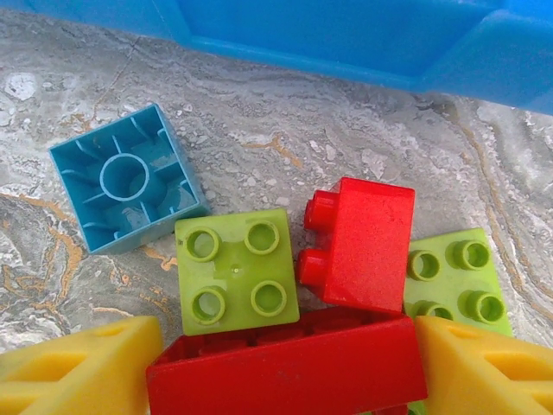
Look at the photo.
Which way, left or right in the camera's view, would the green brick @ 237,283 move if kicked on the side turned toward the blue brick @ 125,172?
Right.
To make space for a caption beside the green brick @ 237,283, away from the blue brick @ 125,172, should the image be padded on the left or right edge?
Right.
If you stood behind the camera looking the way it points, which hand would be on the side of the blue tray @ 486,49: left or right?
Right.
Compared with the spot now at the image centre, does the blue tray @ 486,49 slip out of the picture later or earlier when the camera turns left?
Earlier.
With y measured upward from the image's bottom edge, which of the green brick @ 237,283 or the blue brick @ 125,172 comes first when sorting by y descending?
The blue brick.
